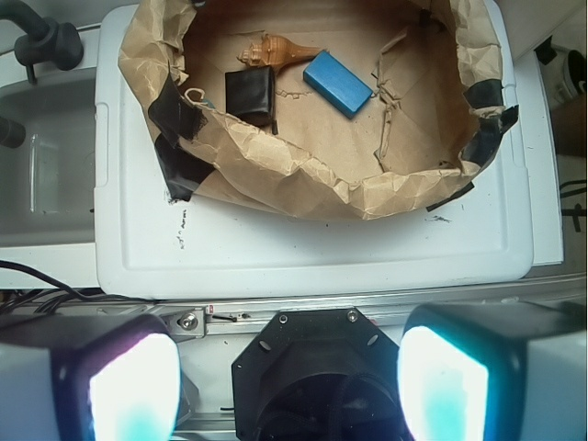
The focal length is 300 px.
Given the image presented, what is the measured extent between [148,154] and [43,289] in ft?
0.607

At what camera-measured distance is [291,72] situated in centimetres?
28.5

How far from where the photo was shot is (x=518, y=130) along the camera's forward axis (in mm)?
287

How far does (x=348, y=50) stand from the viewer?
0.284 metres

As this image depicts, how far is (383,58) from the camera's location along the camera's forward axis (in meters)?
0.280

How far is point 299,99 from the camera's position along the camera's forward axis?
0.283 metres

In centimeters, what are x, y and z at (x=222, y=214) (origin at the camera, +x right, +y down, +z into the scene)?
(-5.3, -1.0, 28.7)

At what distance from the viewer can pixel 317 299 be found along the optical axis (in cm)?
28.4

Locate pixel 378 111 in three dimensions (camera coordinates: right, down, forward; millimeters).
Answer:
(93, -106, 280)

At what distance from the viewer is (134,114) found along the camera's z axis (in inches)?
11.52

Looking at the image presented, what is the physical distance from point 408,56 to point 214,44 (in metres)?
0.185

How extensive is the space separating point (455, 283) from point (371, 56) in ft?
0.759

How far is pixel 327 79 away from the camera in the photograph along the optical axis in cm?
27.5

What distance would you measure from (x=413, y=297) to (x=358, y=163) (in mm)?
136
